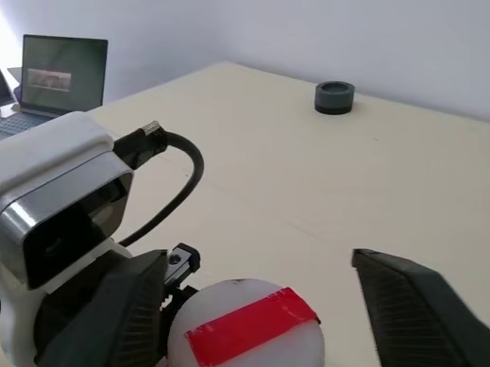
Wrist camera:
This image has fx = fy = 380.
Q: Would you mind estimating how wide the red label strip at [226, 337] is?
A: Approximately 0.01 m
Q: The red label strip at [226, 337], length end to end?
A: Approximately 0.03 m
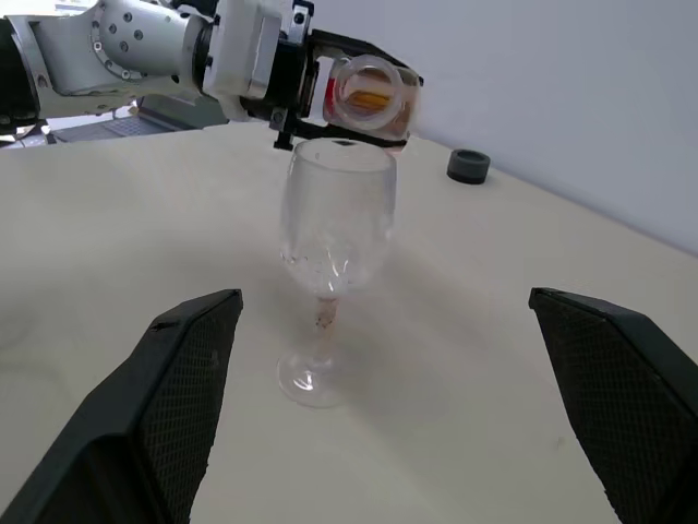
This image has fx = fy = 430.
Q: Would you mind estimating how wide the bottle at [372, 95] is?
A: Approximately 0.06 m
